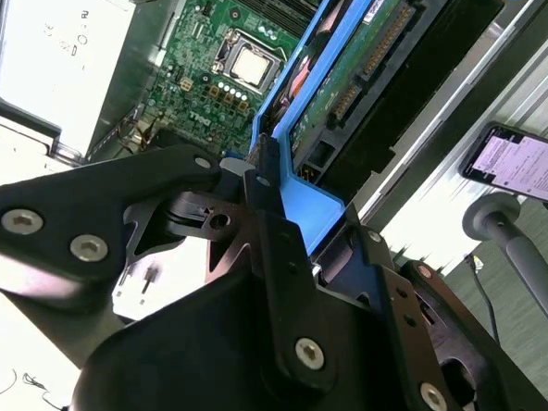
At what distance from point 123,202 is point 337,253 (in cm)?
7.9

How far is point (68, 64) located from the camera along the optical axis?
0.266 metres

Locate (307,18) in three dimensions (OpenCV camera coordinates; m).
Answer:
(0.035, -0.192, 0.372)

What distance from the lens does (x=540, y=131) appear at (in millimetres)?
465

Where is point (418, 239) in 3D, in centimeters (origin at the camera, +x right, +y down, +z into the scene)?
(21.9, 5.1, 55.4)

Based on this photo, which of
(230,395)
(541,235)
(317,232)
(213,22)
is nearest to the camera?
(230,395)

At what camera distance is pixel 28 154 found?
0.953 ft

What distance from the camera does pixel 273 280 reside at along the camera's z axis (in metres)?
0.076

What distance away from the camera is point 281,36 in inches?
15.18

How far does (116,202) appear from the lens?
0.263ft

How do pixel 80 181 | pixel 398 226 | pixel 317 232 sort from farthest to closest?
pixel 398 226 > pixel 317 232 > pixel 80 181

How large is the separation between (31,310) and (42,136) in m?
0.276

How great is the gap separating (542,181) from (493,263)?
4.616 ft

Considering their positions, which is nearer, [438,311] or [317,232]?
[438,311]

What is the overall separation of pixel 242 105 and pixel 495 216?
384 mm

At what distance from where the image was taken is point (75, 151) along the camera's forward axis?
0.992ft

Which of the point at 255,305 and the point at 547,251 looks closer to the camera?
the point at 255,305

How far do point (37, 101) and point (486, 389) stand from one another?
12.91 inches

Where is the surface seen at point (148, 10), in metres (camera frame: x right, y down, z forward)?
(-0.099, -0.154, 0.285)

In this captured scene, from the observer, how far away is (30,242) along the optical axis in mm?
63

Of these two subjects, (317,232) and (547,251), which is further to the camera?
(547,251)

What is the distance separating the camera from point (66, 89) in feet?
0.905

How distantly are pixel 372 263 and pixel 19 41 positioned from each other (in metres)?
0.289
